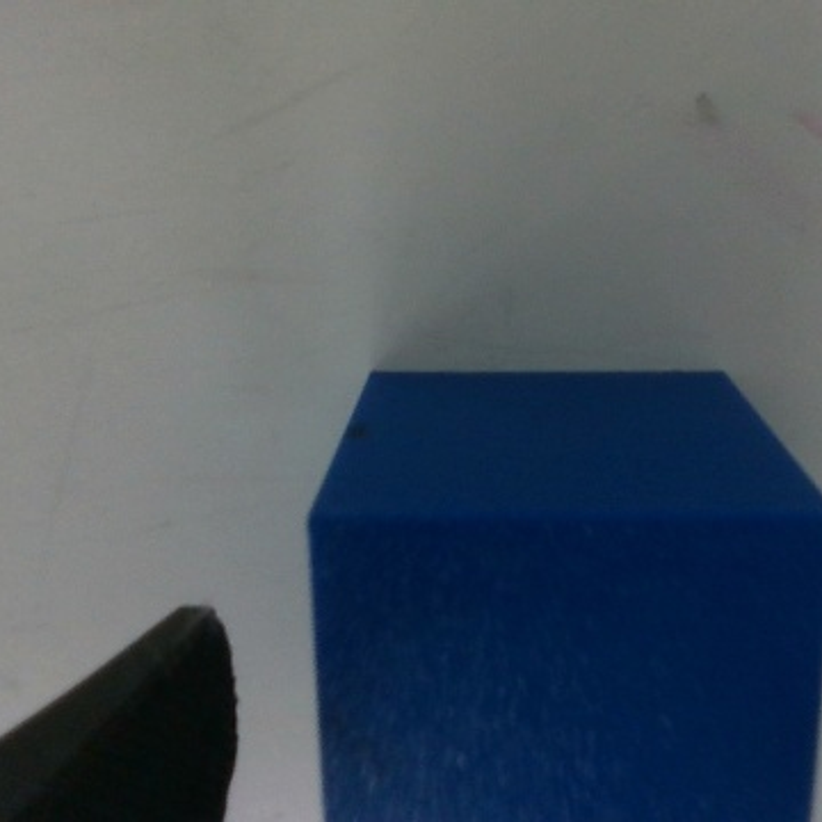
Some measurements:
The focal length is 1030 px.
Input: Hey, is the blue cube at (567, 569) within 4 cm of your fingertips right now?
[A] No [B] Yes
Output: B
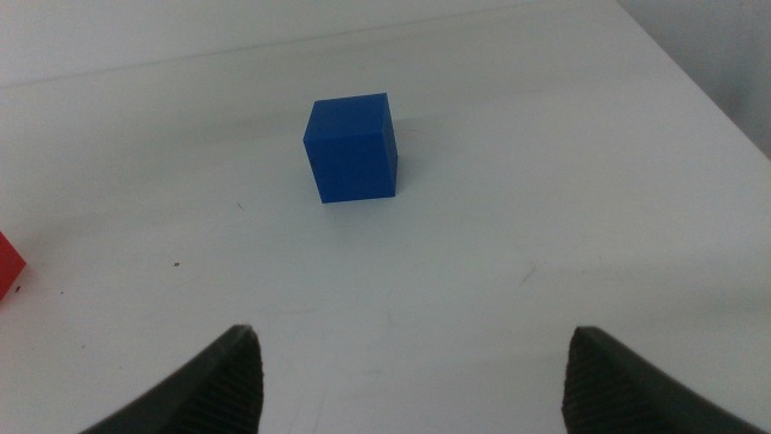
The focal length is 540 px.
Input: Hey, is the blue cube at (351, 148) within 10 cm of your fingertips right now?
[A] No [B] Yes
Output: A
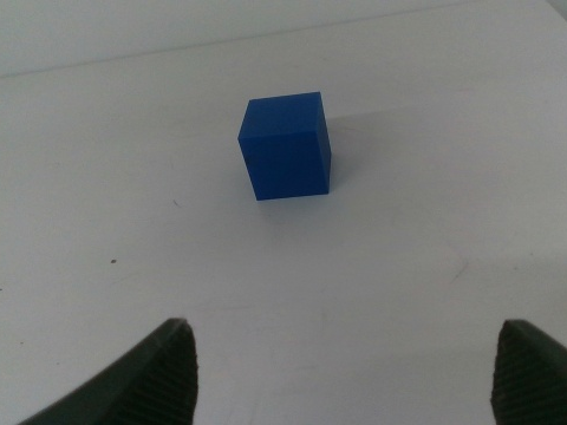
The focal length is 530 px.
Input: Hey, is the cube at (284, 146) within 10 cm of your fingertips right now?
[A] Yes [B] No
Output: B
